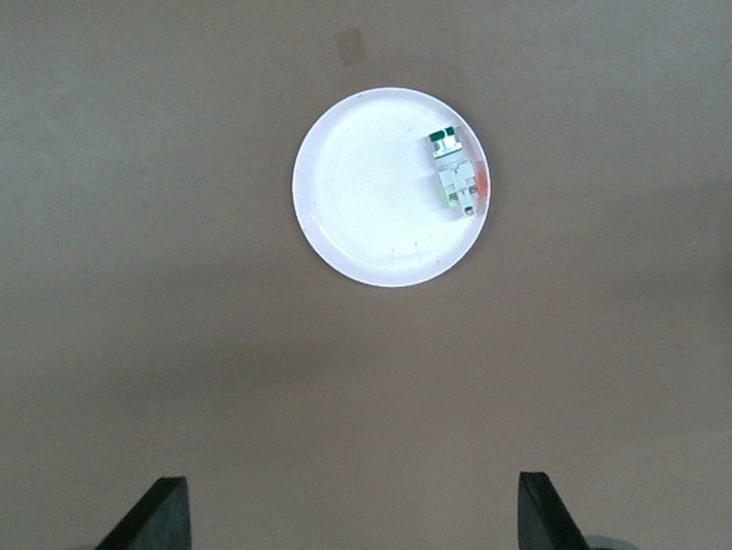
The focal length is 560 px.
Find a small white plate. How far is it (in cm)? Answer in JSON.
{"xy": [374, 212], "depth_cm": 54.1}
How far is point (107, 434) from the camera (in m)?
0.606
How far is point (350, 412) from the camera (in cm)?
59.2
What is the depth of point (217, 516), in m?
0.627
